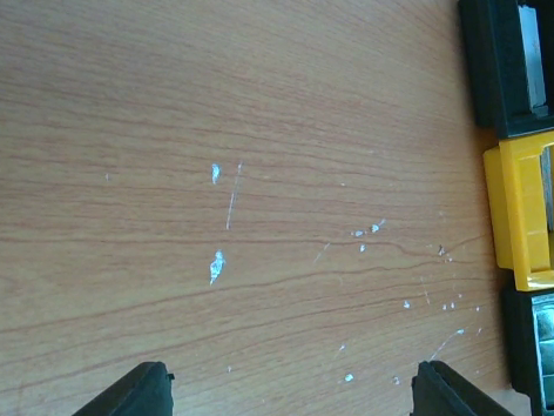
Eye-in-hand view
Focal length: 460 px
The spot at (125, 181) is at a depth of 16.4 cm.
Between the spot at (95, 363) and the spot at (296, 215), the one that lies farther from the camera is the spot at (296, 215).
Relative to the camera, the spot at (65, 239) sits at a depth of 14.9 cm.
The spot at (490, 72) and the spot at (305, 101) differ in depth, and the closer of them is the spot at (305, 101).
Relative to the camera, the spot at (27, 162) sits at a depth of 14.3 cm.
Going straight from the spot at (27, 162) to the spot at (490, 72) covers 32.5 cm.
